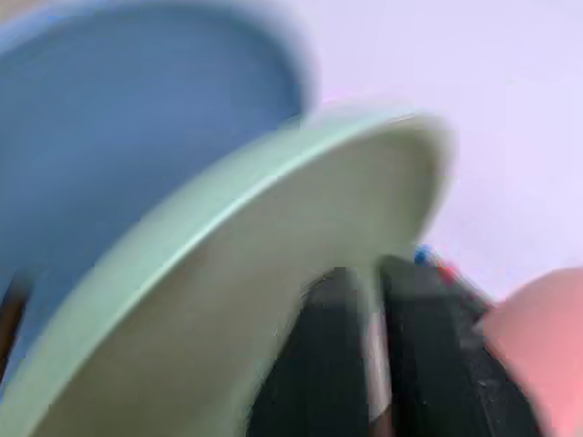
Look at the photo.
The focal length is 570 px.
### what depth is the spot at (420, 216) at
19.0 cm

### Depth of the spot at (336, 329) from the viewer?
7.1 cm

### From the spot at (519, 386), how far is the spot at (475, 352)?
0.6 cm

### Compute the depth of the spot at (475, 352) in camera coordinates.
6.7 cm

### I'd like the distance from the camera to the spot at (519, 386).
6.4 cm

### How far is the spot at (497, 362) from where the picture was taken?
6.7 cm

